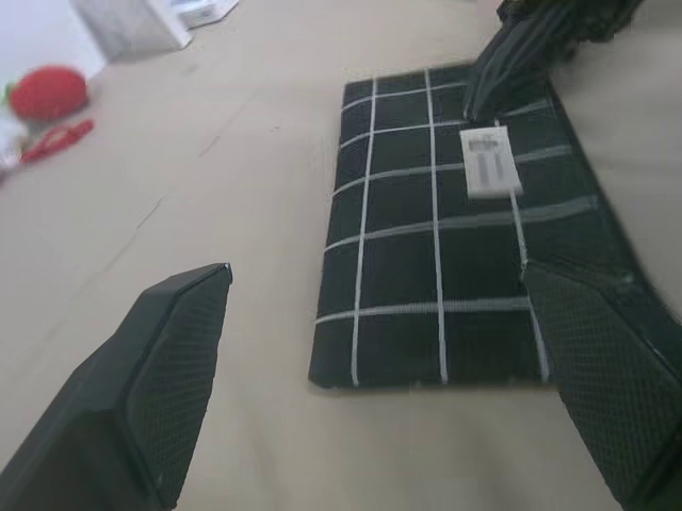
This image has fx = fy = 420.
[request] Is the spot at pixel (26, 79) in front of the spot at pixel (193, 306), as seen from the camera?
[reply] no
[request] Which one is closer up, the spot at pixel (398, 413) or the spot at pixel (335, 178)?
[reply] the spot at pixel (398, 413)
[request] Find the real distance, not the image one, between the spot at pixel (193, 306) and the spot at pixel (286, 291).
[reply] 140 millimetres
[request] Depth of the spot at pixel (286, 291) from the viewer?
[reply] 217 millimetres
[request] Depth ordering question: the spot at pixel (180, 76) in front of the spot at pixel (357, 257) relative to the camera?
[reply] no
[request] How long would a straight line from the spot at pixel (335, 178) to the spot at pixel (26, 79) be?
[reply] 485 millimetres
